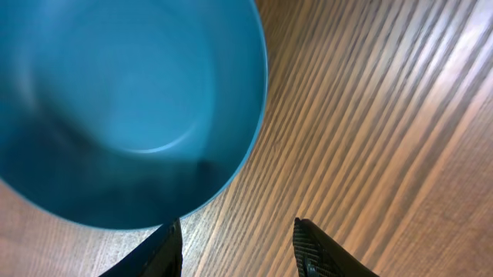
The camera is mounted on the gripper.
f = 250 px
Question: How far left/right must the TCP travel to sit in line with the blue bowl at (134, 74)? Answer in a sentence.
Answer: Lining my fingers up with the blue bowl takes a sideways move of 86 mm to the left.

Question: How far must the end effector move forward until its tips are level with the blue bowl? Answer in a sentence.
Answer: The forward distance from the fingertips along the gripper's axis to the blue bowl is 123 mm.

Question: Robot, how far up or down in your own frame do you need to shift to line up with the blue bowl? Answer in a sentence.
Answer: Aligning the fingers with the blue bowl, as seen in the wrist camera, takes a vertical move of 36 mm up.

